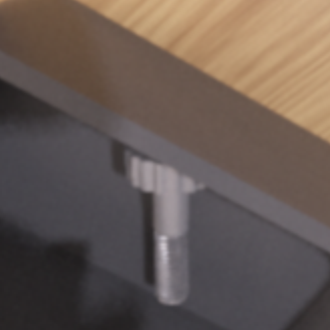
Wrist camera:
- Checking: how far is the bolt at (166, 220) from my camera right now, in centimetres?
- It's roughly 20.9 cm from the lens.
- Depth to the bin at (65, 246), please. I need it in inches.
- Approximately 10.0 in.
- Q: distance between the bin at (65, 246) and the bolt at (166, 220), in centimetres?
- I get 7.3 cm.
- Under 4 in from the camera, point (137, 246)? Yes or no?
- No
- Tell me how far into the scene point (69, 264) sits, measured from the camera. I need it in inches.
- Around 9.8 in.
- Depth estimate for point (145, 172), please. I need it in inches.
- It's 7.4 in away.
